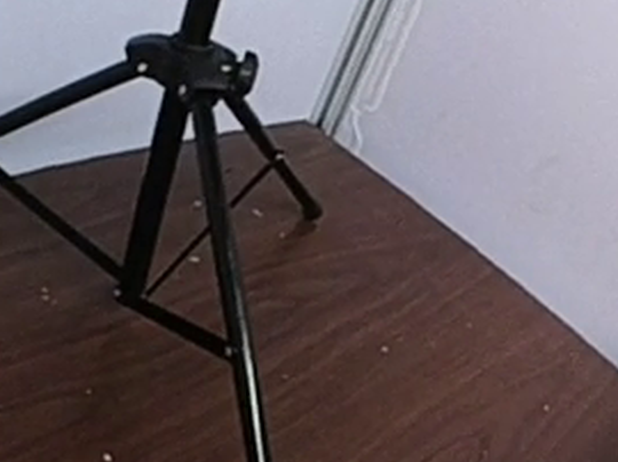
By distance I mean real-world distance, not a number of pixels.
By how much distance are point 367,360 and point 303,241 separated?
5.90 inches

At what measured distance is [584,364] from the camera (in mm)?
728

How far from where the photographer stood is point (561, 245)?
2.739 ft

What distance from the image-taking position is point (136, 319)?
547 mm

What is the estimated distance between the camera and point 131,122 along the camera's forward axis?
2.384ft

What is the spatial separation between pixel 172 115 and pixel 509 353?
401 mm

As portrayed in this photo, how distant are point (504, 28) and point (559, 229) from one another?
230 mm

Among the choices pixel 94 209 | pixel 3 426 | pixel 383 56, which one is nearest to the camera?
pixel 3 426

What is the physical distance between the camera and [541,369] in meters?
0.69

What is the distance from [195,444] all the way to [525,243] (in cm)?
52.1

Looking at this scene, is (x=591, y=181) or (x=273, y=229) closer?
(x=273, y=229)

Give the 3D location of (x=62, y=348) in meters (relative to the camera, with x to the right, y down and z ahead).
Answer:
(-0.166, 0.077, 0.496)

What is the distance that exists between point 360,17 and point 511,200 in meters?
0.28

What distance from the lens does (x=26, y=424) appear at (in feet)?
1.43

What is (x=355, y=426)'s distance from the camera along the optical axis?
53.8cm

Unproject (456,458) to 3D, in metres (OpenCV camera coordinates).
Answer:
(0.112, 0.167, 0.551)

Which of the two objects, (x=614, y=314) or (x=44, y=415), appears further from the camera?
(x=614, y=314)

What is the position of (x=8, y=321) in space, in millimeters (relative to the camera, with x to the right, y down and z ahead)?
(-206, 58, 498)

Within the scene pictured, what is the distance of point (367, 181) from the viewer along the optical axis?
2.838 ft

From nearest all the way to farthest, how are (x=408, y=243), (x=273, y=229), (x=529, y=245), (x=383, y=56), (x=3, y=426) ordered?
(x=3, y=426)
(x=273, y=229)
(x=408, y=243)
(x=529, y=245)
(x=383, y=56)

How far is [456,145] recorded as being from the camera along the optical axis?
89.6cm

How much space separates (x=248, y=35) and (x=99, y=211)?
268mm

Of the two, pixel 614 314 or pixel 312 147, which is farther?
pixel 312 147
